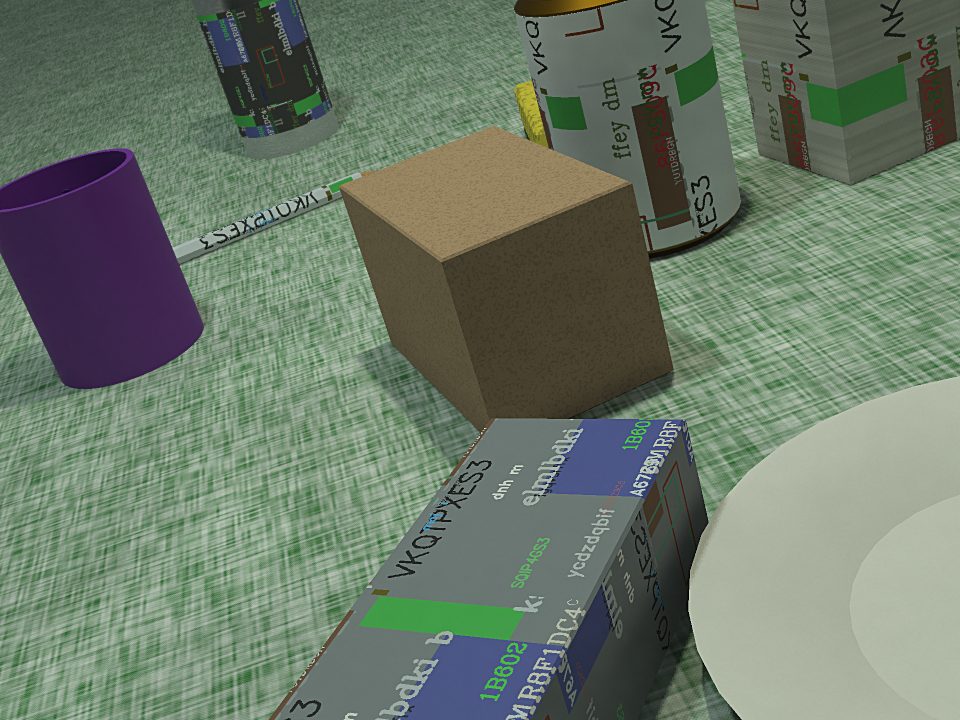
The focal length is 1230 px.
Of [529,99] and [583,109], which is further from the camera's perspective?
[529,99]

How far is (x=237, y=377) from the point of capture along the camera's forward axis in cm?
51.0

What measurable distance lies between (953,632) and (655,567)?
0.221 ft

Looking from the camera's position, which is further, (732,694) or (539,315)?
(539,315)

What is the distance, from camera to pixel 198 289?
2.032 feet

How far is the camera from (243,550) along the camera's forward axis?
0.390m

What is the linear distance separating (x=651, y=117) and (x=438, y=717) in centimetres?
29.5

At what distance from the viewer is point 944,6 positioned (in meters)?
0.503

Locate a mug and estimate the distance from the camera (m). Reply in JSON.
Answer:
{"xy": [96, 269], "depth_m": 0.517}

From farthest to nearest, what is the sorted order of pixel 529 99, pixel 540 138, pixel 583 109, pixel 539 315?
pixel 529 99
pixel 540 138
pixel 583 109
pixel 539 315

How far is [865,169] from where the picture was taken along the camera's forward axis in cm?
51.6

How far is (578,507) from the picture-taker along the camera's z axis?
0.289 m

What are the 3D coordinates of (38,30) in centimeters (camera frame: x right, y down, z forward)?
(-65.2, -48.7, 181.3)

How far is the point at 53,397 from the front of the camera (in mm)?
544

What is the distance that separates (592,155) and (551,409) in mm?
130

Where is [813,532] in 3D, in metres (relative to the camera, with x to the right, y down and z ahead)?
(0.083, 0.043, 0.307)

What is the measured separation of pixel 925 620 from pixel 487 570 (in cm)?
10.0

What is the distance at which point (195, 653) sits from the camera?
1.143 ft
